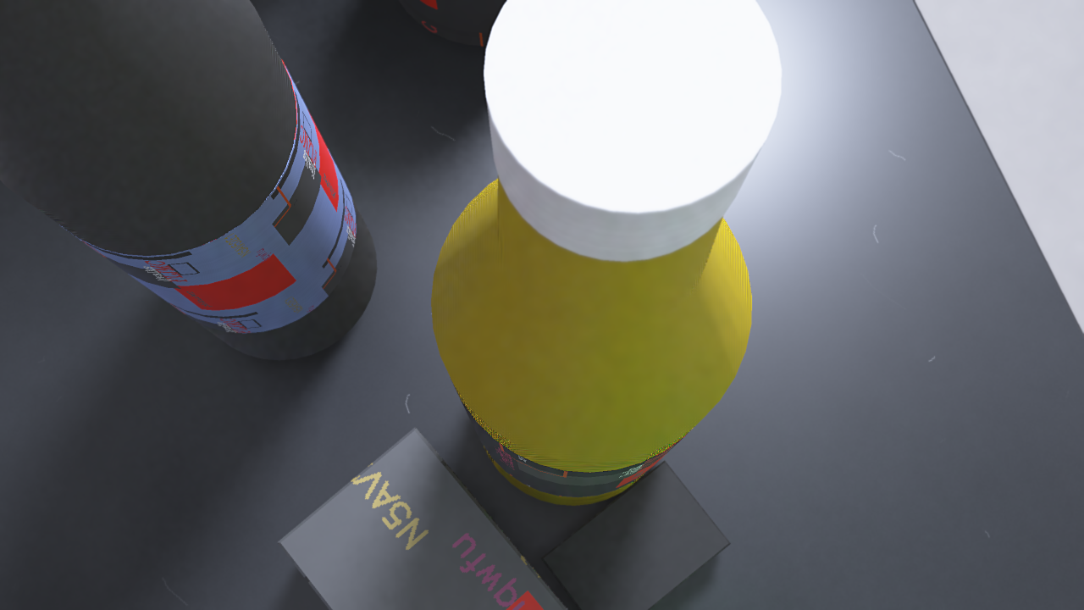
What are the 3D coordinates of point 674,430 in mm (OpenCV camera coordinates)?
(24, 22, 187)

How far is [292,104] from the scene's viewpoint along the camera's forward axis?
22.7cm

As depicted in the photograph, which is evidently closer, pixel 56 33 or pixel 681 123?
pixel 681 123

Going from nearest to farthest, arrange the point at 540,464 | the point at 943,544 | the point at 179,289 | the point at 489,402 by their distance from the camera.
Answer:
the point at 489,402, the point at 540,464, the point at 179,289, the point at 943,544

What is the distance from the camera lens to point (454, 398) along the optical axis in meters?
0.331

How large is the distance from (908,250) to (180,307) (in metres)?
0.225

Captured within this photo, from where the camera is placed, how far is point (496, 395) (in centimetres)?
18.1

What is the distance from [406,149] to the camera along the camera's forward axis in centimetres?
35.2

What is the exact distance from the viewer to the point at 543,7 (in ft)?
0.355

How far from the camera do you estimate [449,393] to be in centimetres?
33.2

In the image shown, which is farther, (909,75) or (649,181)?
(909,75)

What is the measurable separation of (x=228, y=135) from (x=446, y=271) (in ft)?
0.168

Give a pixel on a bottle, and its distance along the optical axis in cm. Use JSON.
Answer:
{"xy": [605, 235], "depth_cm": 11.1}

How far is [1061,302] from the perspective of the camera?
1.111ft

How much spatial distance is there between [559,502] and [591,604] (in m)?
0.032

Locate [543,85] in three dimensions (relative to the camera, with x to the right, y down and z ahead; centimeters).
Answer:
(0.0, -2.2, 10.6)

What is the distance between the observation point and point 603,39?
0.352 feet

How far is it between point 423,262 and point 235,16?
149 millimetres
